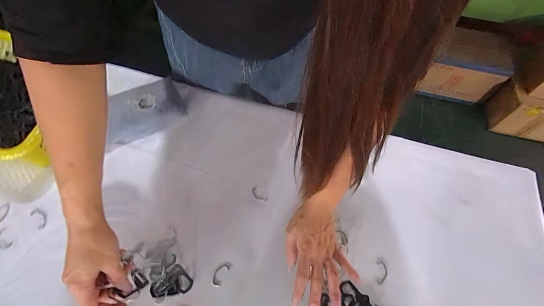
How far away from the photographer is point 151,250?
1.427 ft

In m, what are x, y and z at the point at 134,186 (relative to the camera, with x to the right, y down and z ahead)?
(-0.248, 0.060, 0.493)

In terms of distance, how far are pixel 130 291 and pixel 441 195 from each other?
54.5cm

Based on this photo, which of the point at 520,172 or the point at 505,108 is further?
the point at 505,108

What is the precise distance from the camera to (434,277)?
43.5 cm

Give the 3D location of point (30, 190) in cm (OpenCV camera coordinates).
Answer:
(-42.2, 6.6, 47.9)

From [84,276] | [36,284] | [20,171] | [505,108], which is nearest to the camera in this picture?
[84,276]

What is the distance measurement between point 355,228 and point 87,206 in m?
0.396

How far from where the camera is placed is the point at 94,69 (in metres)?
0.330

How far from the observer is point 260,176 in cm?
50.7

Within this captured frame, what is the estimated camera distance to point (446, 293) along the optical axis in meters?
0.423

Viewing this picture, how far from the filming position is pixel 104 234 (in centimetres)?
32.9

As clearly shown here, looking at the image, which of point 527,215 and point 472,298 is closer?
point 472,298

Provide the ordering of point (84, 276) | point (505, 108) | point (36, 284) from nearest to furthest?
point (84, 276) < point (36, 284) < point (505, 108)

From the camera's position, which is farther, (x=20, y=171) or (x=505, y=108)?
(x=505, y=108)

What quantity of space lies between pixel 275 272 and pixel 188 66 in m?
0.422

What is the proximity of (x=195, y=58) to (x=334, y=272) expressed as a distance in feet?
1.454

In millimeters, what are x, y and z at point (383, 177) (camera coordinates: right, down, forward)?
(213, 47, 522)

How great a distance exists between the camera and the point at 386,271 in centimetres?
43.7

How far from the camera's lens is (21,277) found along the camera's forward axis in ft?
1.364

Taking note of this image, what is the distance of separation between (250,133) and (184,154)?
0.135 meters

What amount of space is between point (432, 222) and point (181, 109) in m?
0.527

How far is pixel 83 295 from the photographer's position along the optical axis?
31.7 centimetres
